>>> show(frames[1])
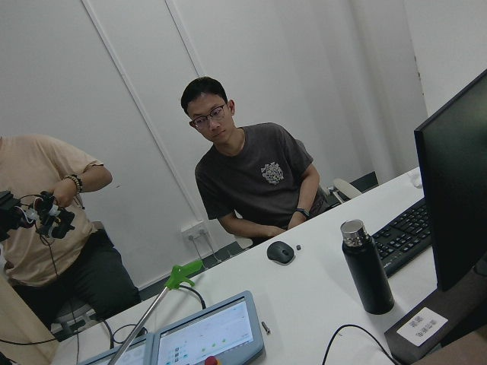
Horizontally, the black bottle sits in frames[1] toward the right.
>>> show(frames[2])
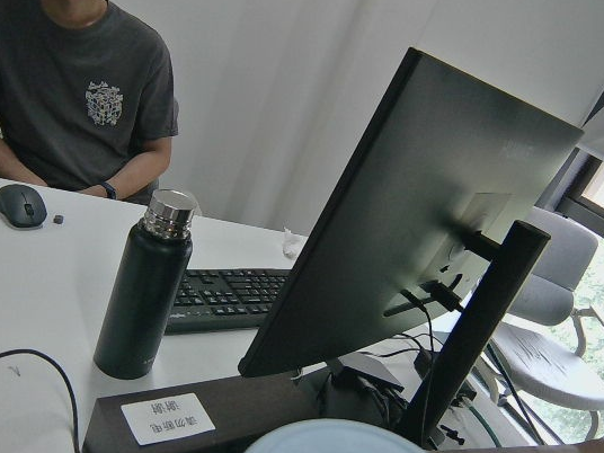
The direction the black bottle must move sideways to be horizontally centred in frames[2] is right.
